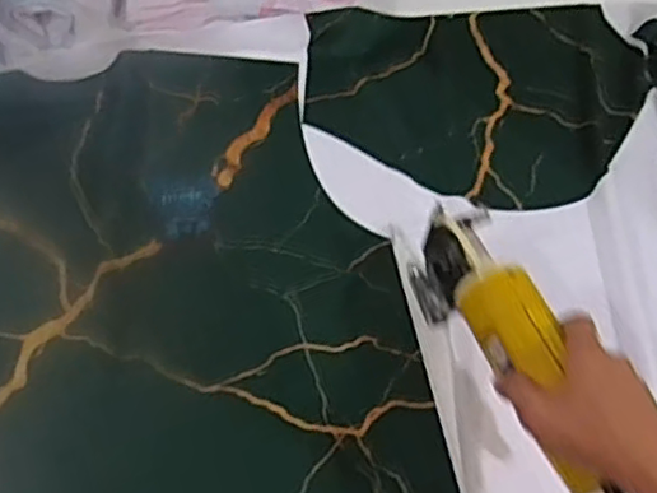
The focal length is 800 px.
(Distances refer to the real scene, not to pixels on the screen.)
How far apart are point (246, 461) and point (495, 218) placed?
1.115ft

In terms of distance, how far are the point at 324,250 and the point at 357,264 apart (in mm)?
33

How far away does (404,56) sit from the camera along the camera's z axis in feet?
2.957

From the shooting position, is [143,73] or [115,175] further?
[143,73]

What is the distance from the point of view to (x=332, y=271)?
739 mm

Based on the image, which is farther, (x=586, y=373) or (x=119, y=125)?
(x=119, y=125)

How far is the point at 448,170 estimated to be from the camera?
817 mm

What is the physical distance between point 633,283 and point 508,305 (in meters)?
0.223

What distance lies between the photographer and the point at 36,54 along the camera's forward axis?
0.850m

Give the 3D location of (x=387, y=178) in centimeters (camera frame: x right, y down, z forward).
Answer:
(5.8, -6.8, 80.0)

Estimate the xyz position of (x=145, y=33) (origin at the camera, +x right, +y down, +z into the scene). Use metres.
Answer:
(-0.208, -0.242, 0.878)

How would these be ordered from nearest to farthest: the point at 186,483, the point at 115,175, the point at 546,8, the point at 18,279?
the point at 186,483 < the point at 18,279 < the point at 115,175 < the point at 546,8

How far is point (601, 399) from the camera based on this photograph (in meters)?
0.530

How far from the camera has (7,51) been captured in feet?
2.705

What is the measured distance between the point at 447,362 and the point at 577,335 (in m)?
0.135

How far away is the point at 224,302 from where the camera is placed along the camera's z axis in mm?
722

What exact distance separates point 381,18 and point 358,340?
0.421m

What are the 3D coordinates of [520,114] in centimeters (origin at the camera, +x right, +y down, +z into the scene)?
(20.8, -14.5, 87.8)

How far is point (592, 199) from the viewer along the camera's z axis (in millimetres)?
815

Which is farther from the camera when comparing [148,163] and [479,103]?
[479,103]

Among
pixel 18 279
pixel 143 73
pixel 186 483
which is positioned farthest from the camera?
pixel 143 73

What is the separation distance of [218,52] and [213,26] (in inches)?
1.31

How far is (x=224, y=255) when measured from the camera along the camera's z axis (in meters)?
0.741
